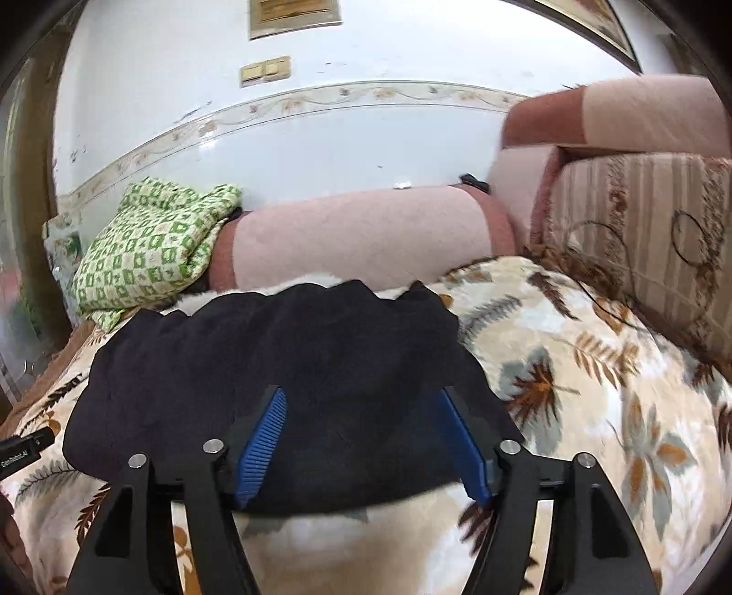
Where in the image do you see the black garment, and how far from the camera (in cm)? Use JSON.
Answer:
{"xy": [284, 361], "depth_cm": 21.9}

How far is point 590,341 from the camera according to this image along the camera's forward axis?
1.056 feet

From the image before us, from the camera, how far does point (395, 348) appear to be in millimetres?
229

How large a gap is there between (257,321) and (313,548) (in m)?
0.21

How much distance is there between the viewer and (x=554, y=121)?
0.50m

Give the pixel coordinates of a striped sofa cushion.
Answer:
[641,238]

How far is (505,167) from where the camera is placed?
73.7 centimetres

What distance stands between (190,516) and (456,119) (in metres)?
1.07

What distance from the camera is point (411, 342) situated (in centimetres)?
23.6

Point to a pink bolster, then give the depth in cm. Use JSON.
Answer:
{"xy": [361, 233], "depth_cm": 62.1}

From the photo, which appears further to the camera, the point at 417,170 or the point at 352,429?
the point at 417,170

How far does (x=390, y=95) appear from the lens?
707 millimetres

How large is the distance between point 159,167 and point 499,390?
3.757ft

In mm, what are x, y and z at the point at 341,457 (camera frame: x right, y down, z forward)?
(-13, 93, 168)

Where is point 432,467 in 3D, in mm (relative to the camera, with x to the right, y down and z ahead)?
(48, 102, 166)

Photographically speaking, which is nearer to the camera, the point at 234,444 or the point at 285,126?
the point at 234,444

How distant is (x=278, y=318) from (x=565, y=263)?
632 mm

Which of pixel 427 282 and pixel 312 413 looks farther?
pixel 427 282

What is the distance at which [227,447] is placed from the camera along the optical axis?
74 mm

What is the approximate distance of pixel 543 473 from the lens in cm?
6.1
